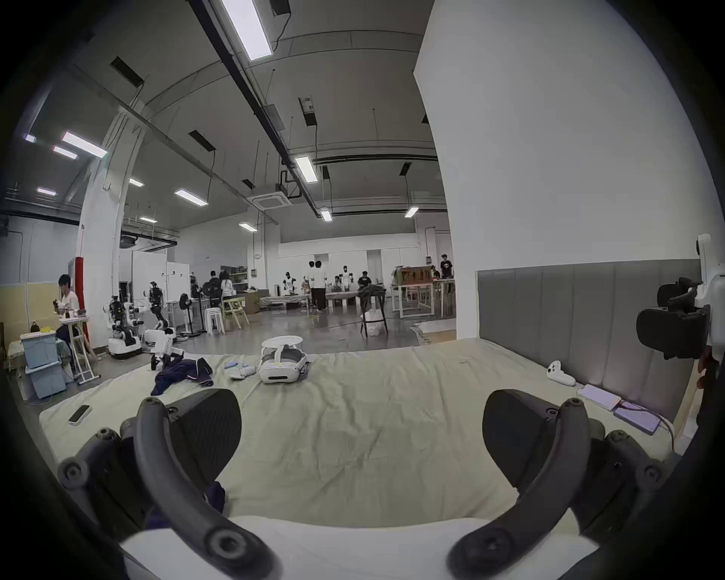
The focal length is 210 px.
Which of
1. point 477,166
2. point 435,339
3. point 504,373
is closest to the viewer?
point 504,373

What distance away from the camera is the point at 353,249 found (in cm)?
747.7

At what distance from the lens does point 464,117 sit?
3.248 feet

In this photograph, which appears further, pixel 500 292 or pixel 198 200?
pixel 198 200

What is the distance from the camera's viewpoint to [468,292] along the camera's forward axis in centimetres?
136.4

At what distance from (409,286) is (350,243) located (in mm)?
3735

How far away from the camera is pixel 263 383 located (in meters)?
0.726

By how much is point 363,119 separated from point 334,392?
20.776 ft

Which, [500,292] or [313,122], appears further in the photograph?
[313,122]

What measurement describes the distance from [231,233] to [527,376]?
9456 millimetres

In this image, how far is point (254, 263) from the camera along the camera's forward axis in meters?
7.437

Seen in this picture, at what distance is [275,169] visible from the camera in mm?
6137

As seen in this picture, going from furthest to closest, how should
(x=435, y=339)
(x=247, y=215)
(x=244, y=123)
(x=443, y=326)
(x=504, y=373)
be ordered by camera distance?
1. (x=247, y=215)
2. (x=244, y=123)
3. (x=443, y=326)
4. (x=435, y=339)
5. (x=504, y=373)

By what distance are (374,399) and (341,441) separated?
20.3 centimetres

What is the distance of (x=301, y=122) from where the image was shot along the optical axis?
4.501m

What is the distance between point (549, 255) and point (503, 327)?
412 millimetres

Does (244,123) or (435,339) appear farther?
(244,123)

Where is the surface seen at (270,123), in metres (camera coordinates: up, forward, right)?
(2.934, 2.784, -1.616)

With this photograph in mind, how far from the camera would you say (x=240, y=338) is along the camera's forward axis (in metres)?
3.465

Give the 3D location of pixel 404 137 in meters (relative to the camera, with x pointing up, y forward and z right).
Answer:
(4.620, 5.326, 1.268)

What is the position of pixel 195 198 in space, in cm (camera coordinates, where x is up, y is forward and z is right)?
(245.1, 421.6, -445.4)

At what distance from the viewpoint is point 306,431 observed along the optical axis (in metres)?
0.451

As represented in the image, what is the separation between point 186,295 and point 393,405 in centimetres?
460.2
